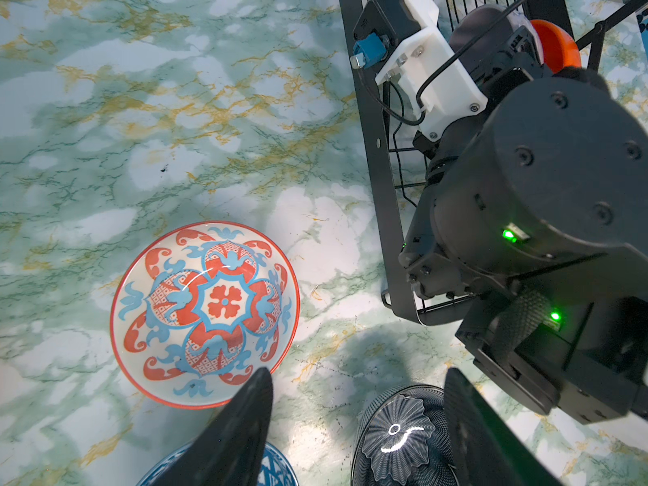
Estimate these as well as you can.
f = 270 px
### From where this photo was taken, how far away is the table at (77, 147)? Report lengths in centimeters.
25.3

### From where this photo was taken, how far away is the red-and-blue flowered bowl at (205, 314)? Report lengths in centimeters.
25.5

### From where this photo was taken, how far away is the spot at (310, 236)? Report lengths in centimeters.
28.4

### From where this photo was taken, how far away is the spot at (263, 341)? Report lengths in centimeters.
24.2

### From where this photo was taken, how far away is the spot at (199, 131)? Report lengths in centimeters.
27.1

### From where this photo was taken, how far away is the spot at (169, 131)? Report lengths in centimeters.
26.7

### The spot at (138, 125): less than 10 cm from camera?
No.

